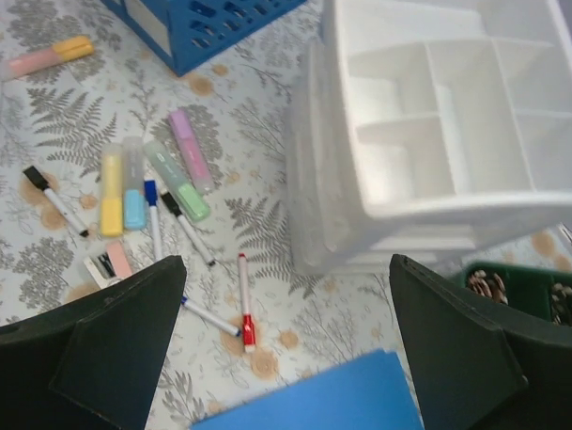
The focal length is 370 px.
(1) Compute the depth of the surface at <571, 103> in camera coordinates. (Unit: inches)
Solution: The camera is 10.5 in from the surface at <571, 103>.
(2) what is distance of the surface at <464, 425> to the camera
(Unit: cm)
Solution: The depth is 8.6 cm.
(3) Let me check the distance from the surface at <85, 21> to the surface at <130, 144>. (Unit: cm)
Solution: ~20.9 cm
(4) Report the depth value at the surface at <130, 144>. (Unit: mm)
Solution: The surface at <130, 144> sits about 454 mm away.
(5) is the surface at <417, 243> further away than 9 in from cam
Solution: Yes
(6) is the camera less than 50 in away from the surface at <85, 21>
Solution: Yes
